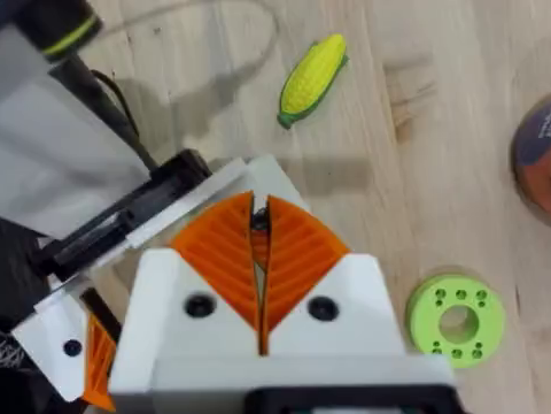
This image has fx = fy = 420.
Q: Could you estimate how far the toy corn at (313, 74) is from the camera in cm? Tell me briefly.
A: Roughly 36 centimetres.
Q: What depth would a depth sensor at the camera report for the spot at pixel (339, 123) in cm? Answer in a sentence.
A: That's 40 centimetres.
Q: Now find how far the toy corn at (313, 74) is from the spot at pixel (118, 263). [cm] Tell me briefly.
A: Looks like 26 centimetres.
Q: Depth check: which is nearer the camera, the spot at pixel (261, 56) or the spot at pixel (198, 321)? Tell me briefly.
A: Should be the spot at pixel (198, 321).
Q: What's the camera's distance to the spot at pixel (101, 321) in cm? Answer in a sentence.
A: The camera is 23 centimetres from the spot at pixel (101, 321).
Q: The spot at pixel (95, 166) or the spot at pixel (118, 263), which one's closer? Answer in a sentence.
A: The spot at pixel (95, 166) is nearer the lens.
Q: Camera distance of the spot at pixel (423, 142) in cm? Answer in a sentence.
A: The depth is 41 centimetres.
